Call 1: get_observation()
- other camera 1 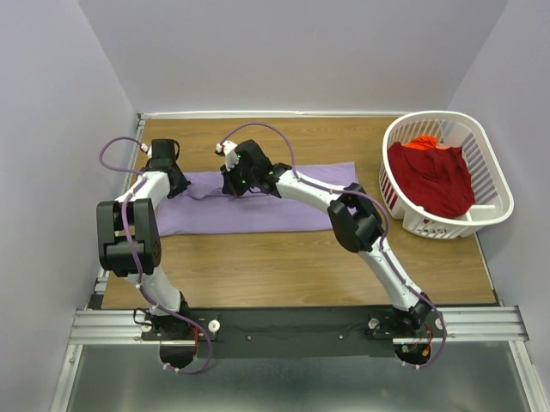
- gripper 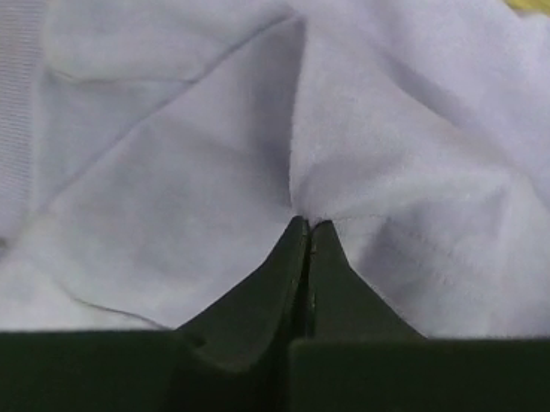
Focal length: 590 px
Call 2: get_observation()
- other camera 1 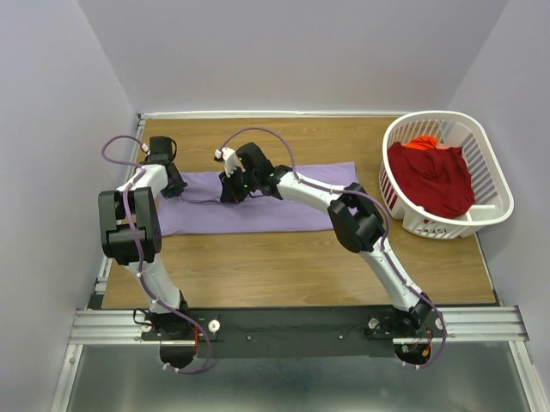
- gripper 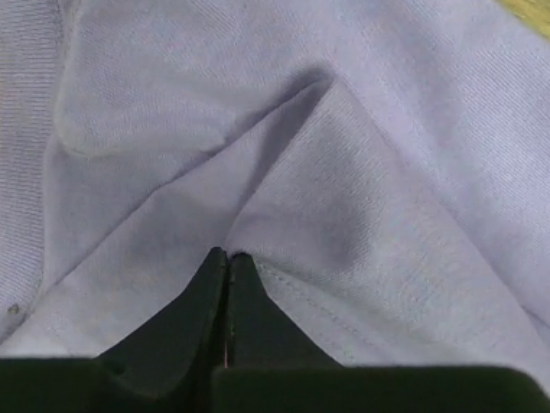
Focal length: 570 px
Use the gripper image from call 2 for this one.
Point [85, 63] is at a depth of 13 centimeters.
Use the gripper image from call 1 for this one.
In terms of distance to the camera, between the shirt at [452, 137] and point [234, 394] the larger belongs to the shirt at [452, 137].
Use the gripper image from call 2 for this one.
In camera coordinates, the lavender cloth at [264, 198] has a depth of 15 centimeters.
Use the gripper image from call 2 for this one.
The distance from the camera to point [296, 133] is 14 centimeters.
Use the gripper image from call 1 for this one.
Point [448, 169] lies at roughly 16 centimeters from the camera.
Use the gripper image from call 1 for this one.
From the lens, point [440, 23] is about 17 centimeters away.
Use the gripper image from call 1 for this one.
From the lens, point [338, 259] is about 11 centimeters away.
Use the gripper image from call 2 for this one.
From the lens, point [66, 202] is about 15 centimeters away.
